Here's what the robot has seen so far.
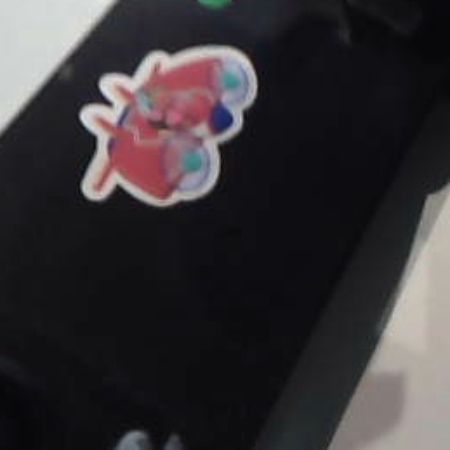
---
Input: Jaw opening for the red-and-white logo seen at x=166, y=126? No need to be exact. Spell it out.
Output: Four centimetres
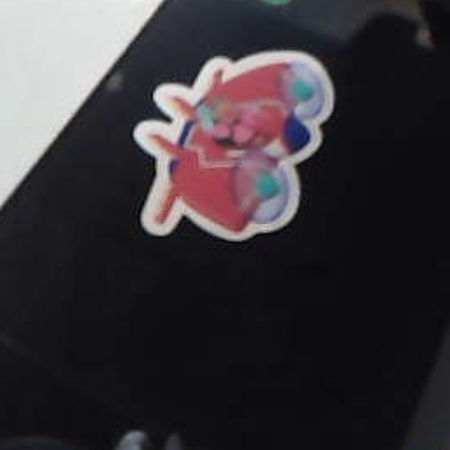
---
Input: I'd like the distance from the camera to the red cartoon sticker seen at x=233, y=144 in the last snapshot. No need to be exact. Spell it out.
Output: Fifteen centimetres
